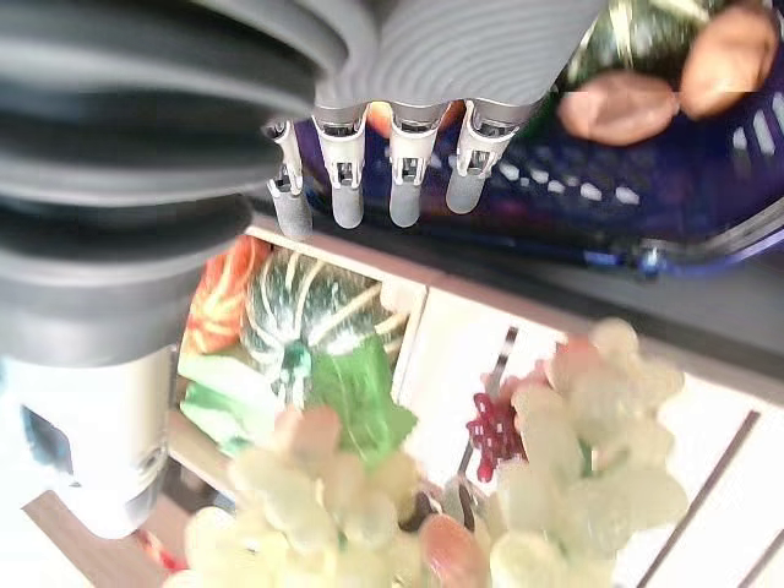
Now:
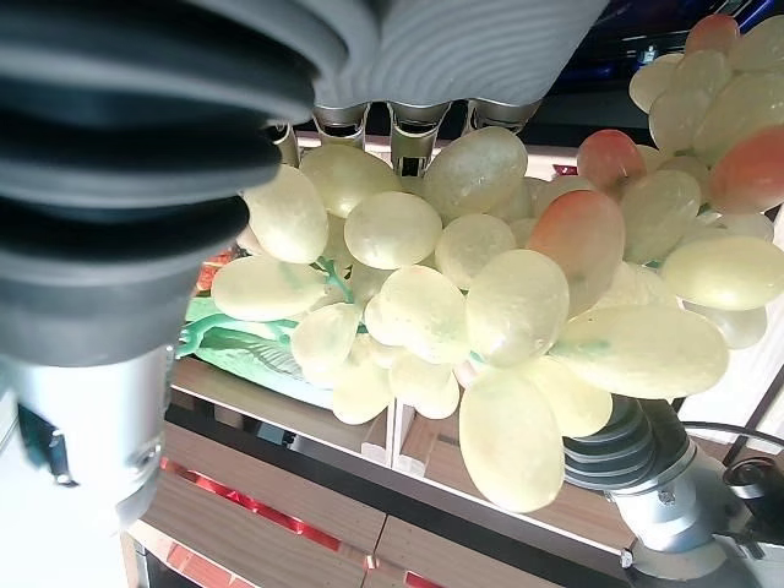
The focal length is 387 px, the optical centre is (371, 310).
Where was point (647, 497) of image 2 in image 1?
out of view
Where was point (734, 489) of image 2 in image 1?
out of view
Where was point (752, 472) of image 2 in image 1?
out of view
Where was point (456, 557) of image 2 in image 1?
out of view
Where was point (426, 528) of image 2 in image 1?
out of view
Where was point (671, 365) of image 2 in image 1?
out of view
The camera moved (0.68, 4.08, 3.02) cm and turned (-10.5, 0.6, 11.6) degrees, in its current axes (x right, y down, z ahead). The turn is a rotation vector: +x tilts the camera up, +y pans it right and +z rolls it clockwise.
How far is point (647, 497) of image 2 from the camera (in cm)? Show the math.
Same point in image 1: out of view, so can't triangulate
Estimated depth ≈ 18.1 cm
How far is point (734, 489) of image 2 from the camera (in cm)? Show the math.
Same point in image 1: out of view, so can't triangulate
Estimated depth ≈ 15.7 cm
